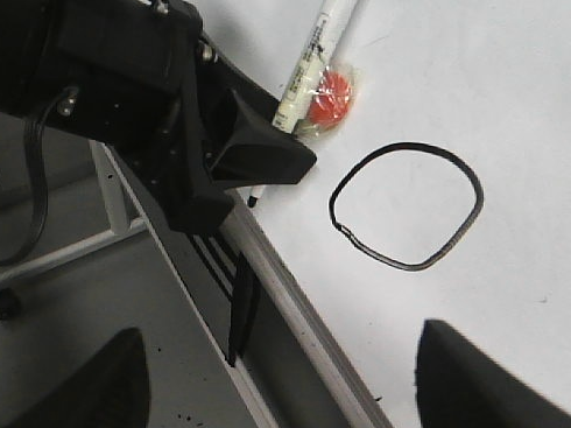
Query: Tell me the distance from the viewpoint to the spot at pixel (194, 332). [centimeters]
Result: Estimated at 123.9 centimeters.
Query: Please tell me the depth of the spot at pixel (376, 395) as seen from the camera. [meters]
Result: It's roughly 0.291 meters from the lens.
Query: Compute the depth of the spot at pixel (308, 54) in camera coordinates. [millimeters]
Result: Somewhere near 288 millimeters.
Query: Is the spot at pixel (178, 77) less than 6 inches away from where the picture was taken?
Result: no
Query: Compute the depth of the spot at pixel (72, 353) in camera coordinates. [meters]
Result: Looks like 1.194 meters.
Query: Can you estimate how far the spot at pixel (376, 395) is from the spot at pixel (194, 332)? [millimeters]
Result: ~993 millimeters
